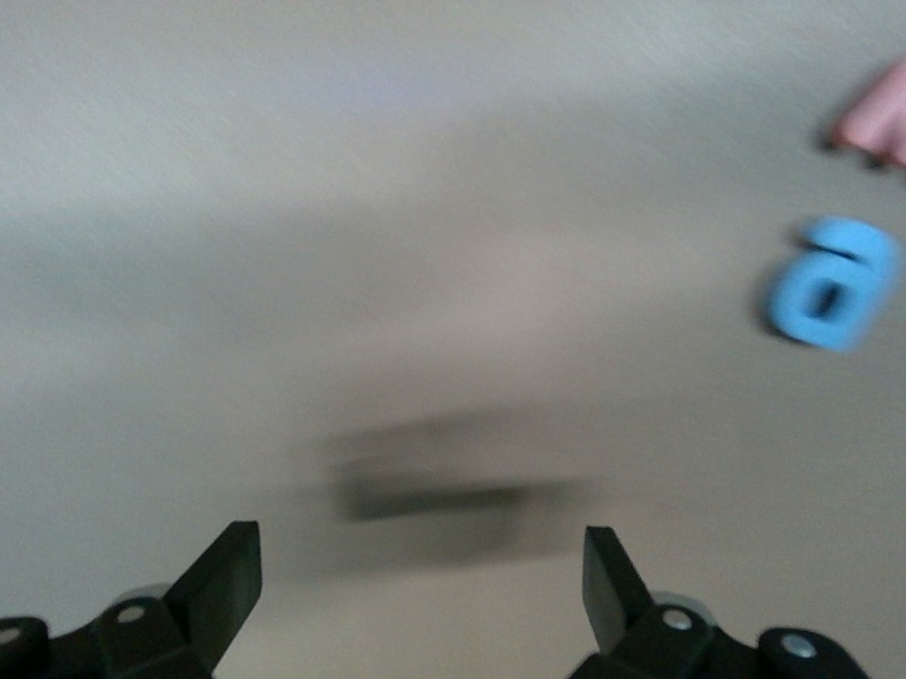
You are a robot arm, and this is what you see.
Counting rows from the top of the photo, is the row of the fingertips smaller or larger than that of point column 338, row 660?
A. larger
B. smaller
B
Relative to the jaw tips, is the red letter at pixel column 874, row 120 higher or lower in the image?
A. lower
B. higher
B
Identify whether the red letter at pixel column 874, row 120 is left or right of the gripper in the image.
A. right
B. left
A
